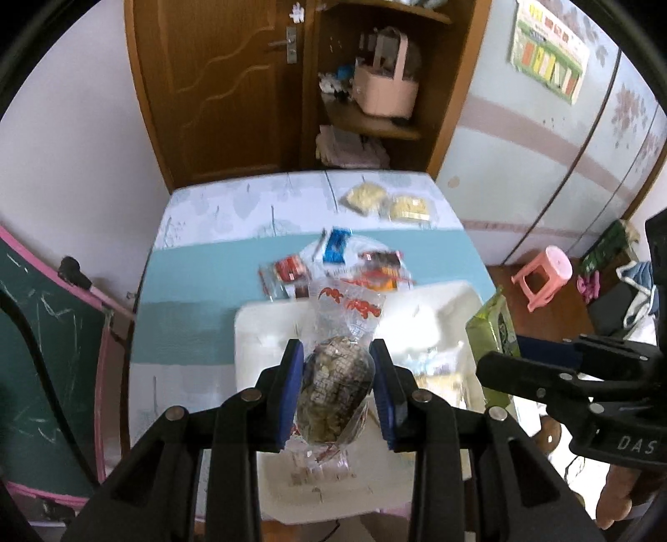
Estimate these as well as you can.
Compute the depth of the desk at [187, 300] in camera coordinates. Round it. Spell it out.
Thirty-seven centimetres

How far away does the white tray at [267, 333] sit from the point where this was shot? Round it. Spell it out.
Thirty-four centimetres

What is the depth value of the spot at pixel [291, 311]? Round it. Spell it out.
Thirty centimetres

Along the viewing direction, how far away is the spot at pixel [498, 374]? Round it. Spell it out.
Ten centimetres

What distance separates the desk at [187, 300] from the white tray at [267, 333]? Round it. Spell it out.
Sixteen centimetres

